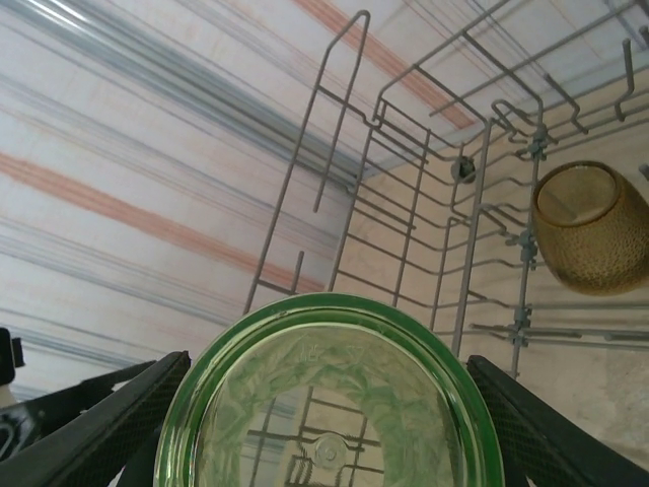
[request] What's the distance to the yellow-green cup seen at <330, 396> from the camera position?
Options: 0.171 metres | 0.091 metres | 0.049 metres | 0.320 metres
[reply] 0.091 metres
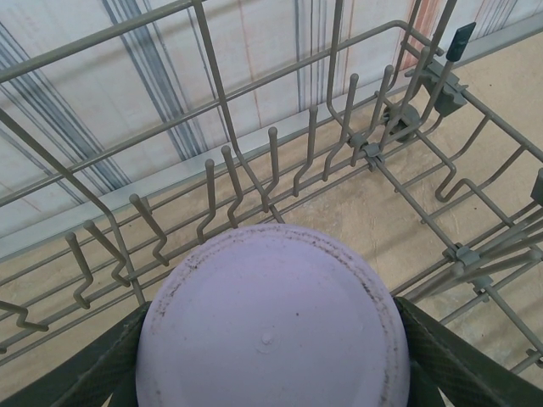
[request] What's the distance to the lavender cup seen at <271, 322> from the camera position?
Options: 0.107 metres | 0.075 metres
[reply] 0.075 metres
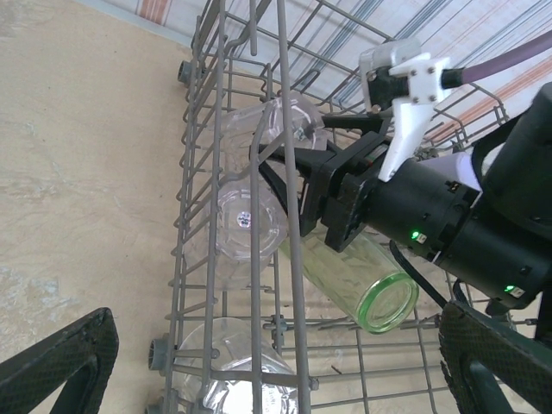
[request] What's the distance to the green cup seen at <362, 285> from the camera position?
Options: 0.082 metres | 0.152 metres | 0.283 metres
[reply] 0.283 metres
